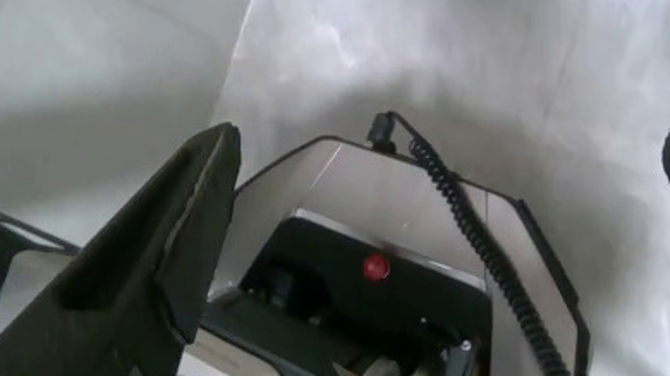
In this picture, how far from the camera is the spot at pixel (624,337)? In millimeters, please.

roughly 707 millimeters

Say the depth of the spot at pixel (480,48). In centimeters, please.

roughly 84.3 centimeters

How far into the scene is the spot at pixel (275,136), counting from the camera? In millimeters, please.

roughly 973 millimeters

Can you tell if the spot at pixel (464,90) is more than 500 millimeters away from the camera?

yes

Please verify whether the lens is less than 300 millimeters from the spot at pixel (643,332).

no

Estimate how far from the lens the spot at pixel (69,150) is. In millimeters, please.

roughly 851 millimeters

